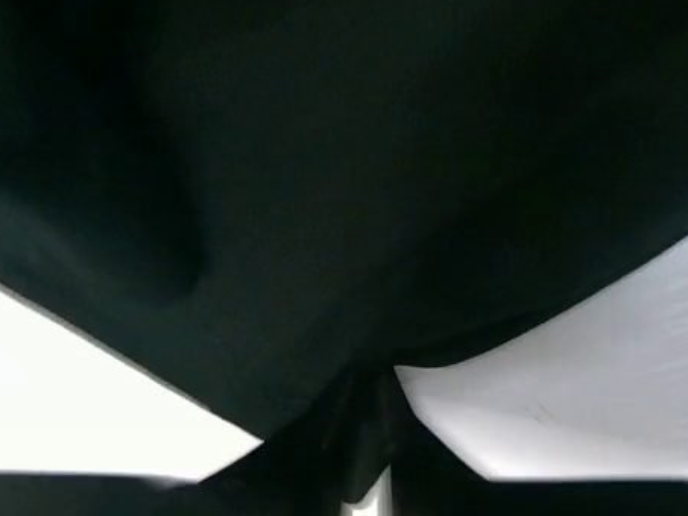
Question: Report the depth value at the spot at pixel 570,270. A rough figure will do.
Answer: It's roughly 11 cm from the lens.

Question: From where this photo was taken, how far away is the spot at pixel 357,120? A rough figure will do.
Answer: Somewhere near 11 cm.

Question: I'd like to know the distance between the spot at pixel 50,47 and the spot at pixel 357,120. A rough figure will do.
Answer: Around 7 cm.

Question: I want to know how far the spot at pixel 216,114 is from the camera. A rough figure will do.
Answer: About 12 cm.

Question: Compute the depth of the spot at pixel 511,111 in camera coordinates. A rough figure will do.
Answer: Its depth is about 10 cm.

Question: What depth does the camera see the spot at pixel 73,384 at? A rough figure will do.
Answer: Depth: 20 cm.

